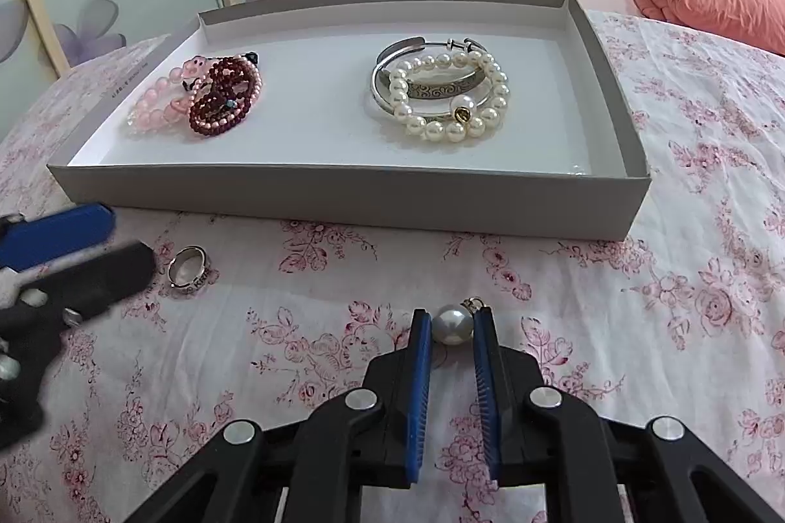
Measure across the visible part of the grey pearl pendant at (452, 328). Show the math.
Physical size ≈ 1.3 cm
Opposite edges: (452, 304), (452, 345)
Apparent size = 345 - 304 = 41 px
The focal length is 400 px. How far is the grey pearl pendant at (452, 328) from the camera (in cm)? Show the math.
Depth = focal length · physical size / apparent size = 400 · 1.3 / 41 = 12.7 cm
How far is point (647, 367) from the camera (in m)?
0.116
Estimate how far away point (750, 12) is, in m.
0.731
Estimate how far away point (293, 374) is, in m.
0.118
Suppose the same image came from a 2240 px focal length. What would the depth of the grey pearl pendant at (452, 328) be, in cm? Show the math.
Depth = focal length · physical size / apparent size = 2240 · 1.3 / 41 = 71.0 cm
